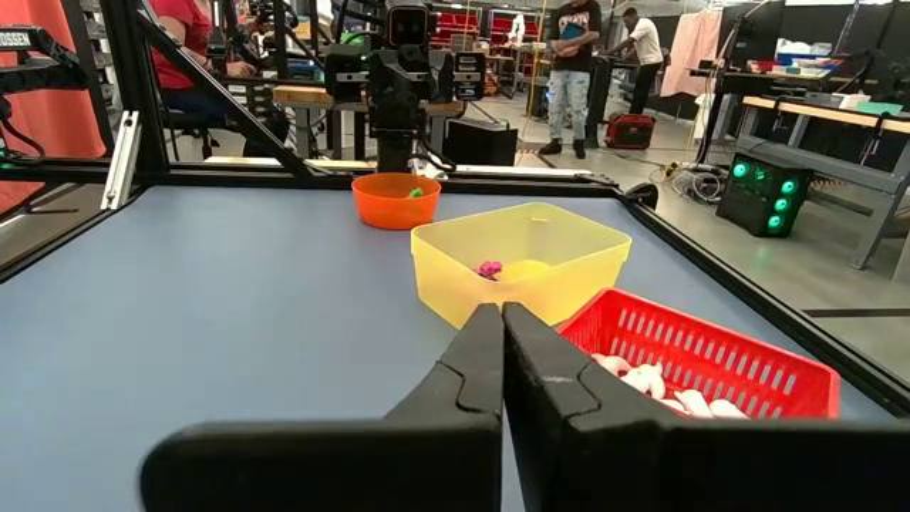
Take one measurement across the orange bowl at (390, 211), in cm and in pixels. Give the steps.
True span ≈ 10.2 cm
Opposite edges: (356, 201), (437, 201)
Span in pixels = 437 − 356 = 81 px
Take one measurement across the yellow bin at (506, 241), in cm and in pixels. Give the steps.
True span ≈ 19.3 cm
Opposite edges: (415, 269), (625, 260)
Span in pixels = √((625 − 415)² + (269 − 260)²) = 210 px
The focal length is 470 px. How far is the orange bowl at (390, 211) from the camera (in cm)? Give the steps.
Depth = focal length × true span ÷ span in pixels = 470 × 10.2 ÷ 81 = 59.2 cm
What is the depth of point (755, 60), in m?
3.691
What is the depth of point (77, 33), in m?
3.220
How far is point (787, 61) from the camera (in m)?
3.686
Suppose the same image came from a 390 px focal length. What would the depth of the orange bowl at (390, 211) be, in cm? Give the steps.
Depth = focal length × true span ÷ span in pixels = 390 × 10.2 ÷ 81 = 49.1 cm
